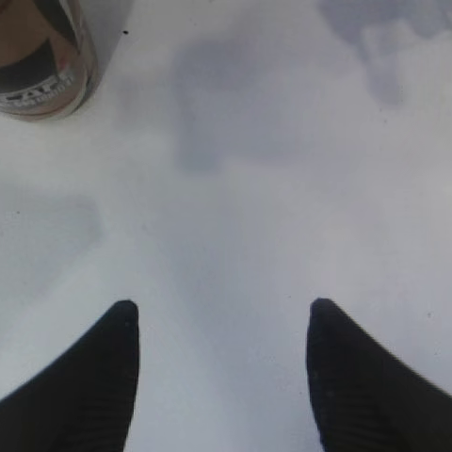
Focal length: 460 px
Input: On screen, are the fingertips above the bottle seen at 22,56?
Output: No.
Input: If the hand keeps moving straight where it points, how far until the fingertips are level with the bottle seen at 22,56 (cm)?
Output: Approximately 5.3 cm.
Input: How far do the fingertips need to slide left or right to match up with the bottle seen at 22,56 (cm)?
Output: Left: 6.3 cm.
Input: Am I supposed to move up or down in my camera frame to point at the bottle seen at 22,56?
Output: Up.
